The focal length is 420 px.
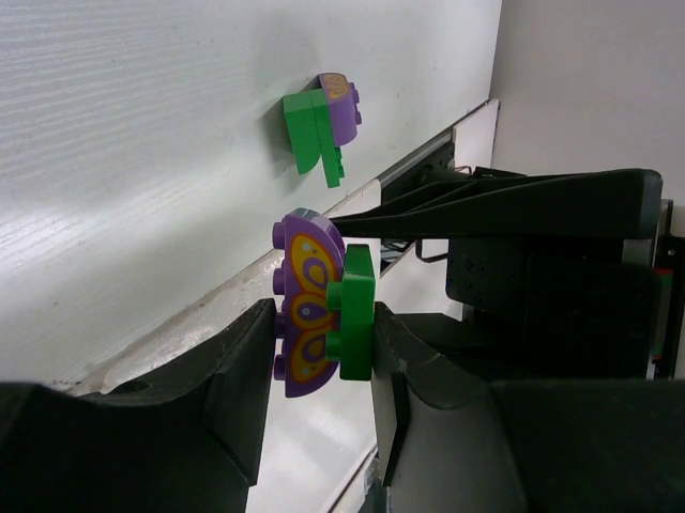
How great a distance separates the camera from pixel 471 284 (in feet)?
0.670

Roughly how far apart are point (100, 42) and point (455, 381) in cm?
21.2

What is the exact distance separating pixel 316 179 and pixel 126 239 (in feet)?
0.553

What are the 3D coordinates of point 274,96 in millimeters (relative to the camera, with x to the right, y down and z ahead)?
(-49, -114, 287)

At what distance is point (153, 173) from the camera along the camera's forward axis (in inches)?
9.05

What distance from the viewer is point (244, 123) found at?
27.2cm

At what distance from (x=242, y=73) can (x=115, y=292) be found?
152 millimetres

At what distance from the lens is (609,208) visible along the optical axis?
12.7cm

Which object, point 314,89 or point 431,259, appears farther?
point 431,259

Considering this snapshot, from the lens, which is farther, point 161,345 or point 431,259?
point 431,259

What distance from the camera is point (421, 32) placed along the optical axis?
429 millimetres

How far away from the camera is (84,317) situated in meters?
0.221

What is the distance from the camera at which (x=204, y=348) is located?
97mm

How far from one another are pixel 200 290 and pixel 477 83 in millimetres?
524

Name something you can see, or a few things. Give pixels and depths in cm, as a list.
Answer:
- desk (127, 160): 21.6 cm

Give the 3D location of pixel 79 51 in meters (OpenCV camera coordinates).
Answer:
(-0.117, -0.093, 0.183)

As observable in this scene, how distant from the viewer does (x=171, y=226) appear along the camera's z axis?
250 millimetres

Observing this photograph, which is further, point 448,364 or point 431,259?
point 431,259
